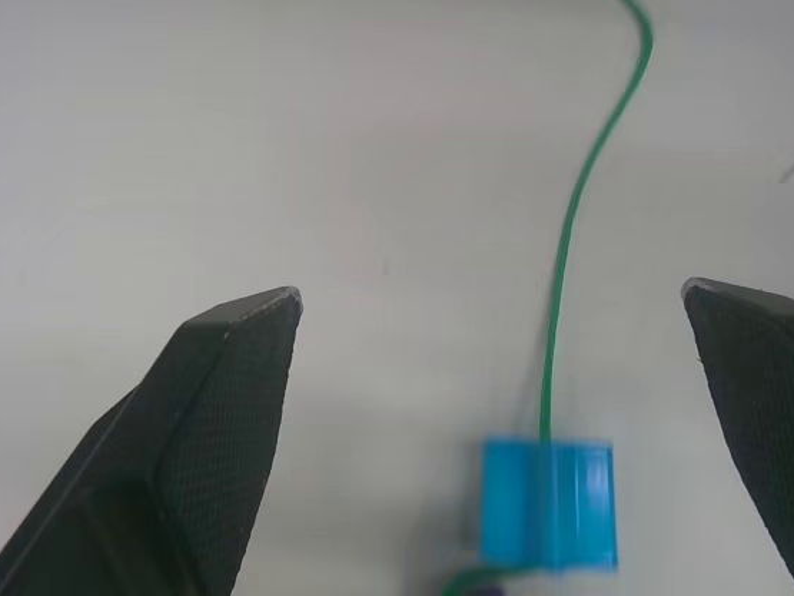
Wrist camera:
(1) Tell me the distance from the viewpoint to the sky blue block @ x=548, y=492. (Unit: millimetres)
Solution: ~123 millimetres.
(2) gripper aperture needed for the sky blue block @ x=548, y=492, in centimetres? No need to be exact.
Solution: ~3 centimetres.
